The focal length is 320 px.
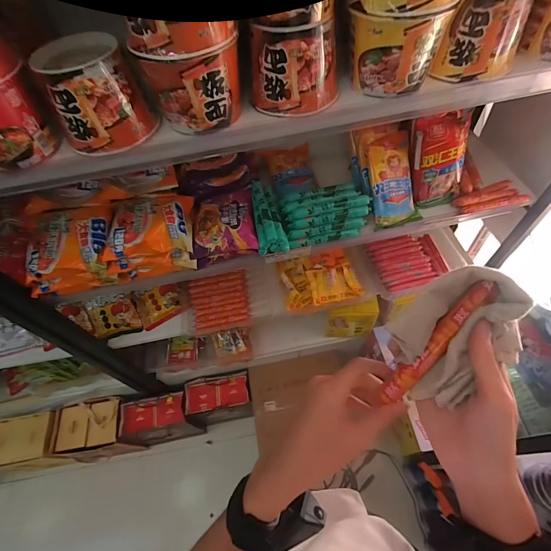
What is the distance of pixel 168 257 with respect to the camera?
663 mm

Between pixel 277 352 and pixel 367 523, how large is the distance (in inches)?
32.87

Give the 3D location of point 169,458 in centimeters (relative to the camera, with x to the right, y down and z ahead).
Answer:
(-51.8, 89.2, 154.9)

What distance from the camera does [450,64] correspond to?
1.605 ft

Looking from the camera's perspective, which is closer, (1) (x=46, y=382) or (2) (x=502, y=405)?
(2) (x=502, y=405)

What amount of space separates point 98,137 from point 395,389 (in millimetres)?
495

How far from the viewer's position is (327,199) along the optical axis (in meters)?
0.690

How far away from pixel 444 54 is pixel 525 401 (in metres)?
1.420

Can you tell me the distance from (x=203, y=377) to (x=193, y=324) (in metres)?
0.495

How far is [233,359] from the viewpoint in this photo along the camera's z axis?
1244 millimetres

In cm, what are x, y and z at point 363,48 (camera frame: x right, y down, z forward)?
(12.4, -32.0, 44.7)

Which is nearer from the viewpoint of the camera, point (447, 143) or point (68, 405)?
point (447, 143)

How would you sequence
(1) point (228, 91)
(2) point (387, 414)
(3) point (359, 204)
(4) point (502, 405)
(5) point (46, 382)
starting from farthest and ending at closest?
(5) point (46, 382) > (3) point (359, 204) > (1) point (228, 91) > (2) point (387, 414) > (4) point (502, 405)

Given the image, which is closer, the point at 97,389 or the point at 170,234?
the point at 170,234

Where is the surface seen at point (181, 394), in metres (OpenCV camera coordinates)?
(-0.393, 0.494, 1.319)

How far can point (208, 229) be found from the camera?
0.678 metres

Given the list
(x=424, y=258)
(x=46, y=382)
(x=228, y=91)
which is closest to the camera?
(x=228, y=91)

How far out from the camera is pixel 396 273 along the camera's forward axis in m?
0.886

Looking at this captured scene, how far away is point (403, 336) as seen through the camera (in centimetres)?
28.1

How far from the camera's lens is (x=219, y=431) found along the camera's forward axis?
1.572 meters

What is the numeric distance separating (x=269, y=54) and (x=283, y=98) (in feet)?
0.188

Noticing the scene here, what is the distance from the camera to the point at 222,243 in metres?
0.670

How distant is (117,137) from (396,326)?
1.475 feet
